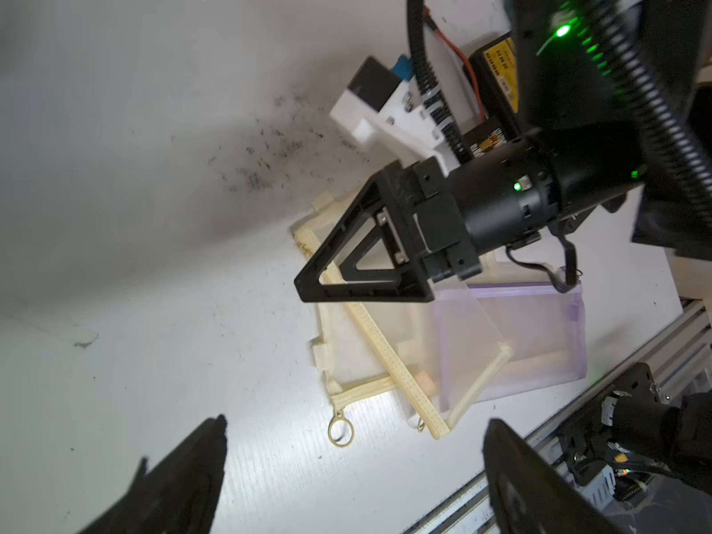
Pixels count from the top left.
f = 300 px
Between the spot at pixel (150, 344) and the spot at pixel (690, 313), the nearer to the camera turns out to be the spot at pixel (150, 344).
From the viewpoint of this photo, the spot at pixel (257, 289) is 26.8 centimeters away.
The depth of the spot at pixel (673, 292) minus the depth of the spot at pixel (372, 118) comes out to 27.0 centimeters.
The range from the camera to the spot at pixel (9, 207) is 21.7 centimeters.
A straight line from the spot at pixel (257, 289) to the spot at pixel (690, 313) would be 69.3 centimeters long.
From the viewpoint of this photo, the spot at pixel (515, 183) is 16.3 centimeters away.
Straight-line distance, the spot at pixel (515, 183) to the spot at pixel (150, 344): 28.1 centimeters.
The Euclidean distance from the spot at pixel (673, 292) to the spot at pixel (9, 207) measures 82.2 centimeters.
